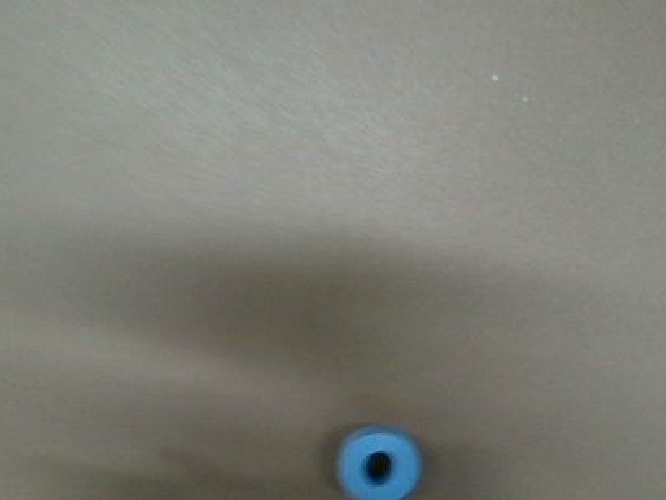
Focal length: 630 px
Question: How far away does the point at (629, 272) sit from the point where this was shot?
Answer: 20.2 cm

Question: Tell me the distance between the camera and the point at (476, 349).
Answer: 20.2 cm

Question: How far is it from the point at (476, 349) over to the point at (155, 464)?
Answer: 11.0 cm

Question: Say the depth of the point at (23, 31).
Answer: 18.6 cm

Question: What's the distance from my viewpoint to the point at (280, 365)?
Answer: 19.9 cm

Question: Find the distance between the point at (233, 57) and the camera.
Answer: 19.0 cm

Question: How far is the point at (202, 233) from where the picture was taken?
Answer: 19.4 cm

